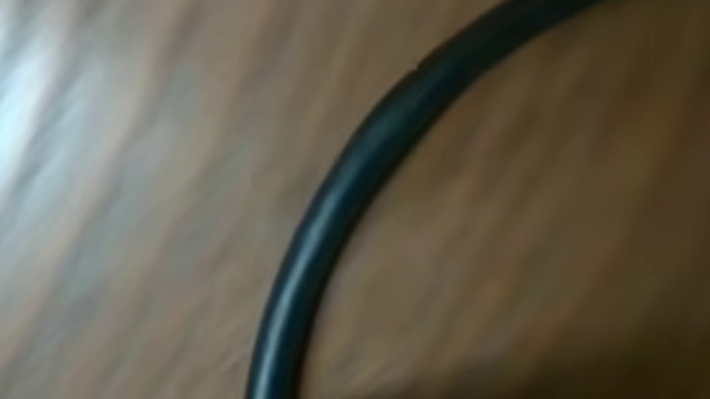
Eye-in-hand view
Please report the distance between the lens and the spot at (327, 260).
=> ~91 mm
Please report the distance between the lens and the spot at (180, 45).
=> ~89 mm
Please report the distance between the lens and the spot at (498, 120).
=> ~94 mm
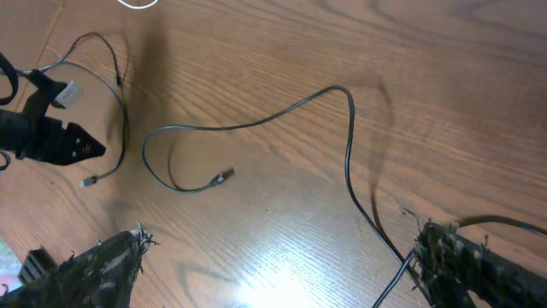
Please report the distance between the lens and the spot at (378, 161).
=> ~331 mm
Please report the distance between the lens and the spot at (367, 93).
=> ~351 mm
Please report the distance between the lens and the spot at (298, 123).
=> ~384 mm
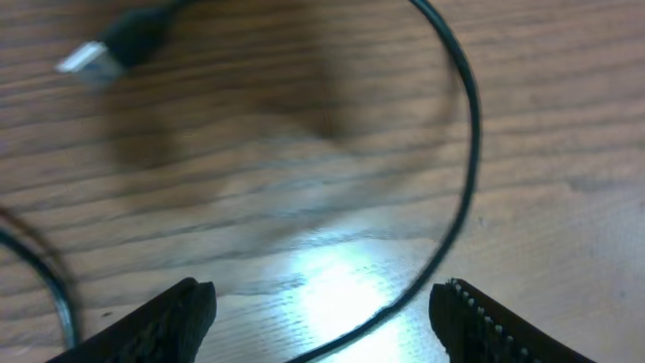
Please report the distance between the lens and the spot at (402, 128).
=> ~145 mm
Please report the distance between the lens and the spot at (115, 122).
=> ~122 mm
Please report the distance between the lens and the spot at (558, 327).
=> ~192 mm
